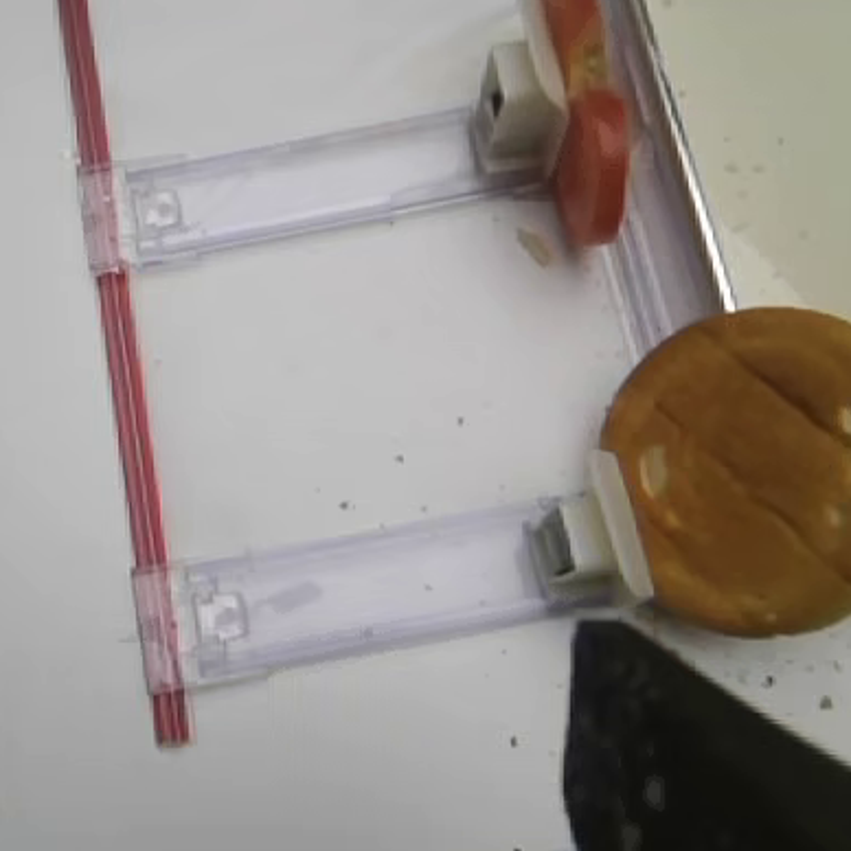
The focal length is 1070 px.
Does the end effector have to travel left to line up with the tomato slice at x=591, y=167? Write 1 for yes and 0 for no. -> 0
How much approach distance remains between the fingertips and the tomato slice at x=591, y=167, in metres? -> Depth-wise, along the approach, the tomato slice at x=591, y=167 lies in front of the fingers by 0.205 m.
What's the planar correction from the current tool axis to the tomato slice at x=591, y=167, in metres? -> To line the gripper up with the tomato slice at x=591, y=167 in its own frame, it should move 0.091 m right and 0.034 m up.
